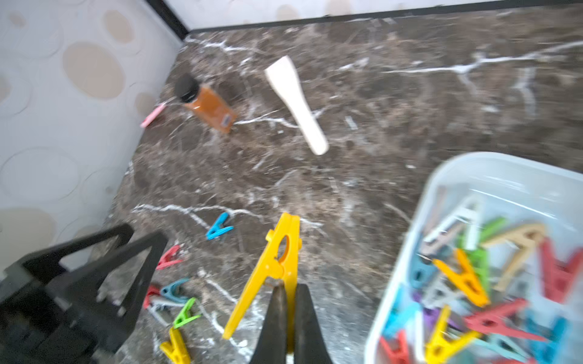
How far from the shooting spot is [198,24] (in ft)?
1.79

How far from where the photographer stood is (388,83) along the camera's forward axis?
0.32 meters

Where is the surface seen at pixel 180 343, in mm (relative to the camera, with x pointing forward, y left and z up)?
(312, 167, -232)

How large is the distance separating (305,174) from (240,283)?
18.5 centimetres

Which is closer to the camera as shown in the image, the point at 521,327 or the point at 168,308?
the point at 521,327

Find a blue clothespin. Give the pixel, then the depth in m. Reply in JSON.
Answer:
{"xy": [219, 226], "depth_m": 0.342}

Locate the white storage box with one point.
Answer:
(407, 240)

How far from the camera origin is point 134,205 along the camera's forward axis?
434 millimetres

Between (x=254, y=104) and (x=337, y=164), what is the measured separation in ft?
0.66

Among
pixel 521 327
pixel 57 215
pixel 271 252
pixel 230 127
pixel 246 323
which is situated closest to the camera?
pixel 271 252

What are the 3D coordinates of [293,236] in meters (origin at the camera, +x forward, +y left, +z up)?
(0.096, -0.002, -0.024)

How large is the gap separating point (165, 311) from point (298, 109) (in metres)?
0.39

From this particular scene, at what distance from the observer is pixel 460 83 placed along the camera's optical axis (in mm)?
282

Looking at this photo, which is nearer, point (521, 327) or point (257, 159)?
point (521, 327)

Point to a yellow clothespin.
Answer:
[274, 261]

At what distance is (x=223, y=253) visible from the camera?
0.33m

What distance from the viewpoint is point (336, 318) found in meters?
0.26

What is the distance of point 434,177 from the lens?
0.20 metres

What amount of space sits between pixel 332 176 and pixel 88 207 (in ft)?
1.85

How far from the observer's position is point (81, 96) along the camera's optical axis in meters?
0.43
